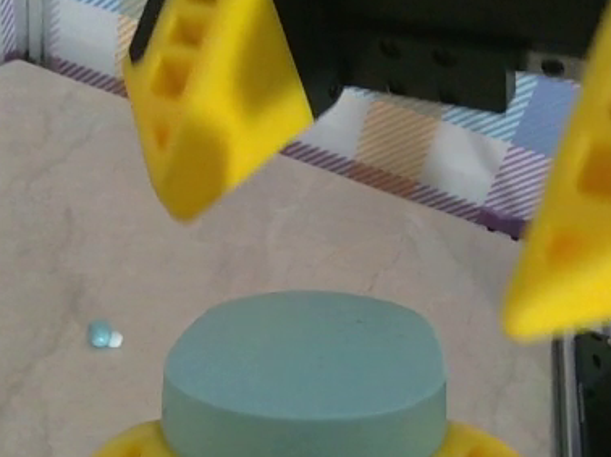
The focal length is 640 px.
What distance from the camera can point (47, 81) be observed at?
795 millimetres

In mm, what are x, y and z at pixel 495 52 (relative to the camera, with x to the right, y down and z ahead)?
(49, -45, 163)

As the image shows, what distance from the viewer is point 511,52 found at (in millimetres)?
162

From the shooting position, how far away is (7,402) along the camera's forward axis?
40.7 cm

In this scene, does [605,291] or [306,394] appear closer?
[306,394]

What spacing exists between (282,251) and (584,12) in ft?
1.576

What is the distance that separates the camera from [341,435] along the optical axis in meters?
0.070

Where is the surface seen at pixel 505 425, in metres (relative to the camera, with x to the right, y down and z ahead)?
(0.155, 0.153, 0.490)

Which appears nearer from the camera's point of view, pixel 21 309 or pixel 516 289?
pixel 516 289

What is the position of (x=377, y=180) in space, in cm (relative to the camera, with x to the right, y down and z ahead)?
(9.5, -6.3, 83.6)

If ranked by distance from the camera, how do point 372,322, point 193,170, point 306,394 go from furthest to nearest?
point 193,170 → point 372,322 → point 306,394

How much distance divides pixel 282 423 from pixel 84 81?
3.005 ft

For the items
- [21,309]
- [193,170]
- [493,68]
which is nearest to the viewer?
[193,170]

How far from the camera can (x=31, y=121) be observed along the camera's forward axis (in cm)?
70.3

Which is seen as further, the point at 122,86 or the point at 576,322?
the point at 122,86

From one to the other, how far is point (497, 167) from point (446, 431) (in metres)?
0.736

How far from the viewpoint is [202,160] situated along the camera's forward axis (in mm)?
147

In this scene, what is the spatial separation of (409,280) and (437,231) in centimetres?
10.7

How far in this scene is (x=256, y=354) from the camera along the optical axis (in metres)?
0.084

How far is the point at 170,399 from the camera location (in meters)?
0.079

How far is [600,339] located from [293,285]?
294 millimetres

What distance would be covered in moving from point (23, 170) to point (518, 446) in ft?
1.688

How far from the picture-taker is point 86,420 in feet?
1.346
